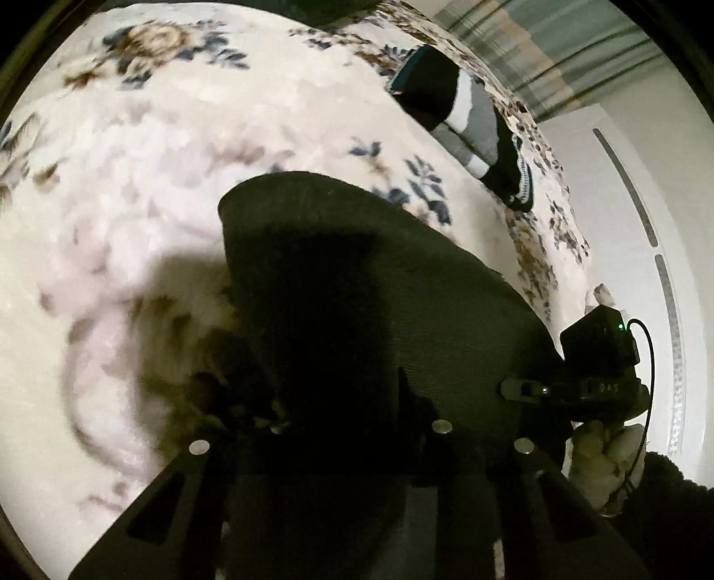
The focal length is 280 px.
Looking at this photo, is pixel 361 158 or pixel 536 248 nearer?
pixel 361 158

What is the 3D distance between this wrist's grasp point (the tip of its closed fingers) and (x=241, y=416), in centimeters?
6.3

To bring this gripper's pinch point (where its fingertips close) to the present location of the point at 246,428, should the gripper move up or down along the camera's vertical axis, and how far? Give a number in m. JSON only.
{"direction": "down", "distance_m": 0.028}

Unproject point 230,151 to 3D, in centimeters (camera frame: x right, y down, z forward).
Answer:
(-8.3, -9.8, 14.3)

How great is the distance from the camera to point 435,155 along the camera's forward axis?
0.275 m

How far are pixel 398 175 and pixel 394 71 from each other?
22.6cm

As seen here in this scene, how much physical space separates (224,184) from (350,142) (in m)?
0.118

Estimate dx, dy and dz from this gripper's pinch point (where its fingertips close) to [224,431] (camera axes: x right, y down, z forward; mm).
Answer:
(-66, 29, -19)

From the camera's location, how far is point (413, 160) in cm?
24.8

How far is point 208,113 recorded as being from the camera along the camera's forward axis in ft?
0.449

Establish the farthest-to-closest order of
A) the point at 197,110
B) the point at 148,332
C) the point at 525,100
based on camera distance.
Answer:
the point at 525,100
the point at 197,110
the point at 148,332

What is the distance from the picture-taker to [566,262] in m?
0.471

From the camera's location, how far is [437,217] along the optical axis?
0.799ft

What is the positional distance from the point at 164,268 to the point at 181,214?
32 millimetres

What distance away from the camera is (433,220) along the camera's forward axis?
23.9cm

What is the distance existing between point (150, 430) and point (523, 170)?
0.540 m

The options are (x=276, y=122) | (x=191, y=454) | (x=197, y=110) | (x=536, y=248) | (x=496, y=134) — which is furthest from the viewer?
(x=536, y=248)

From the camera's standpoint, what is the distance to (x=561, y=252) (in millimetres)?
464

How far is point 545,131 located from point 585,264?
3.099ft

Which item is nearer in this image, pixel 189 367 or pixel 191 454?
pixel 191 454

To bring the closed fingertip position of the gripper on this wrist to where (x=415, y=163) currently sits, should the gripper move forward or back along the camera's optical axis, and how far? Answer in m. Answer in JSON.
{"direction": "forward", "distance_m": 0.117}

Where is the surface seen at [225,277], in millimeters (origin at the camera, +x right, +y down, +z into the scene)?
(-70, -13, 130)

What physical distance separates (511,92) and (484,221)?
115.8cm

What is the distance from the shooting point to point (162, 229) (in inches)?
4.47

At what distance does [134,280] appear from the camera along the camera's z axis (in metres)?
0.101

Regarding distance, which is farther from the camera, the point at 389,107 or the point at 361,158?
the point at 389,107

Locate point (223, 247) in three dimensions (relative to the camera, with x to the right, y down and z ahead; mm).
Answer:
(-73, -29, 132)
